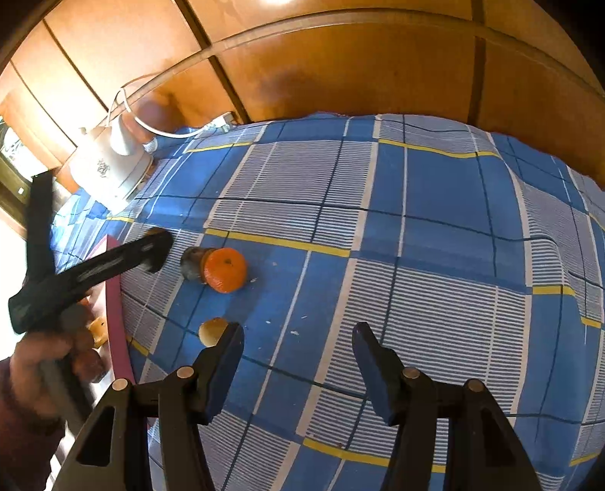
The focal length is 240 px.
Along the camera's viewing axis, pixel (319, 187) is 24.1 cm out.
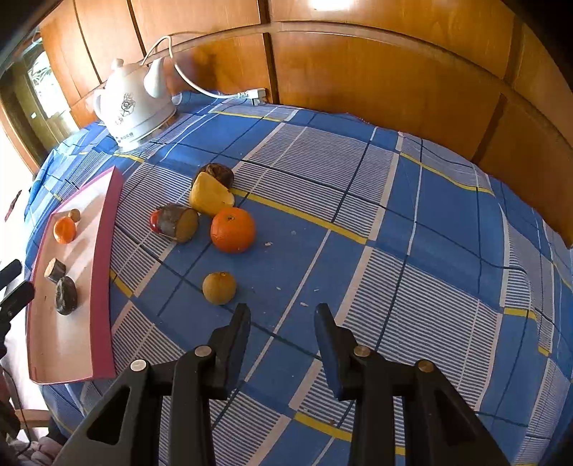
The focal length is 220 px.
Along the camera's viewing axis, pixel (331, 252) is 18.8 cm out.
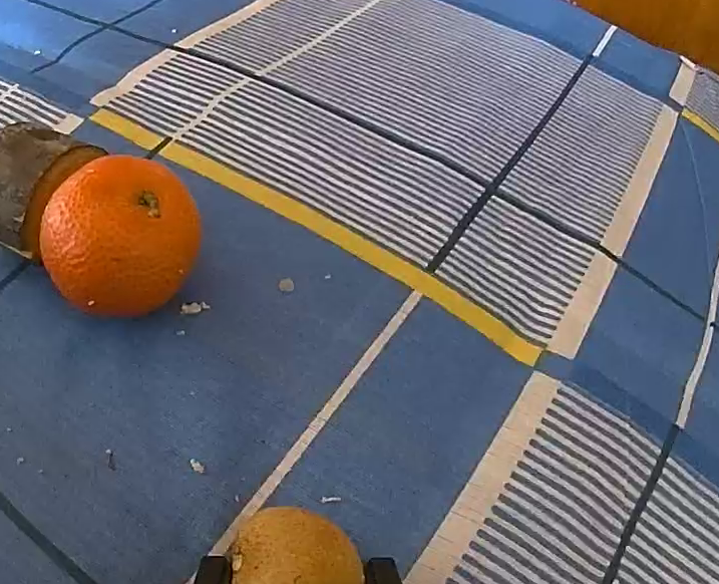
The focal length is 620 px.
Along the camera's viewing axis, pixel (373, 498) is 12.6 cm out.
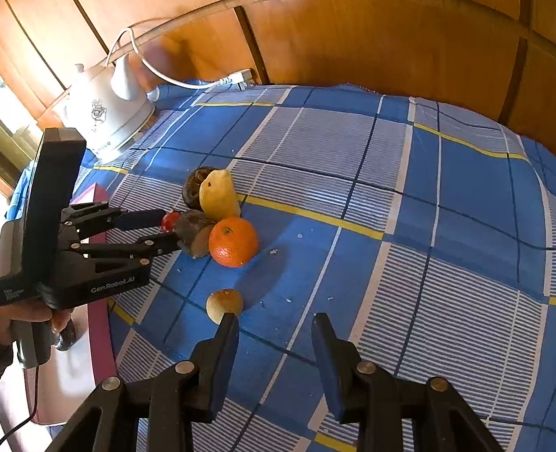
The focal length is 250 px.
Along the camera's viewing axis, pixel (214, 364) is 7.3 cm out.
